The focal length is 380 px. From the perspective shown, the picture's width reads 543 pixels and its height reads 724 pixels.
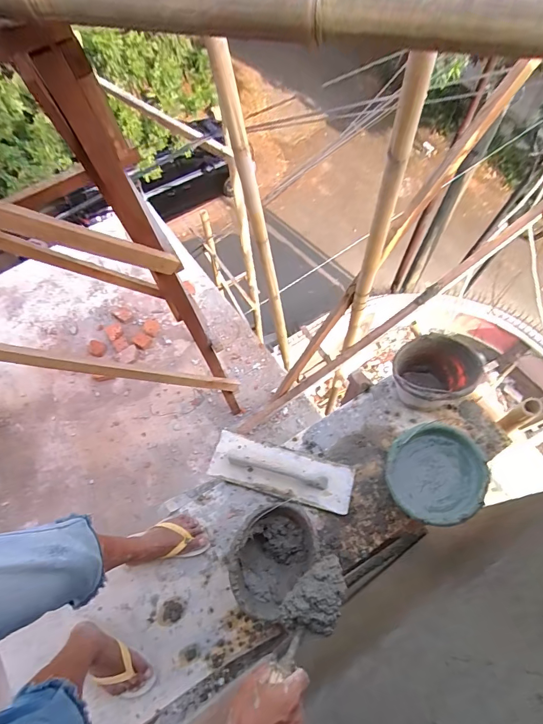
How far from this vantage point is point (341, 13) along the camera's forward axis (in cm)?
57.8

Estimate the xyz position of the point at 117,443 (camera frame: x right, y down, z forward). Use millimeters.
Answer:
(-943, 516, 2313)

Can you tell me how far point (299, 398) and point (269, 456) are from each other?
1.307 metres

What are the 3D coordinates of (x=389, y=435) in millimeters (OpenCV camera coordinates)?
(371, 238, 1189)

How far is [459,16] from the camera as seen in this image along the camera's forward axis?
0.561 metres

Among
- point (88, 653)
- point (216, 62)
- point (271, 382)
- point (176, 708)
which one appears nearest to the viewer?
point (88, 653)

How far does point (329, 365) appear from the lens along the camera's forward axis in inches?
83.56

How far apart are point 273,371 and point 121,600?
1701mm

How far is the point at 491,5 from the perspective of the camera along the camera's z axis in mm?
555

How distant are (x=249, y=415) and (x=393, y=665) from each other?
159.7cm

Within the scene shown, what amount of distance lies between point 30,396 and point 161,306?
1.014 metres

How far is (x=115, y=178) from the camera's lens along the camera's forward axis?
1041mm

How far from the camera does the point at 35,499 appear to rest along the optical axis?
7.039 feet

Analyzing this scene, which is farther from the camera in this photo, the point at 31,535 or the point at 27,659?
the point at 27,659

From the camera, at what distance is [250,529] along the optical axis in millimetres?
924

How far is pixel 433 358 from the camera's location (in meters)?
1.228

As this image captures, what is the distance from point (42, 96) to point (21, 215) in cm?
25.9

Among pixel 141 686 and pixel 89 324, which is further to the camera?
pixel 89 324

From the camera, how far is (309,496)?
1.077 meters

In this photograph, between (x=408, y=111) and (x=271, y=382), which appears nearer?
(x=408, y=111)

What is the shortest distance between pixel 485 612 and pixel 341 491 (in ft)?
1.425

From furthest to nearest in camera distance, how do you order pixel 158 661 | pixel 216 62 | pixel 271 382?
1. pixel 271 382
2. pixel 216 62
3. pixel 158 661

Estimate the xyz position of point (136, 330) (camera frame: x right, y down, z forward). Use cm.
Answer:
(-91.2, -19.3, 263.2)
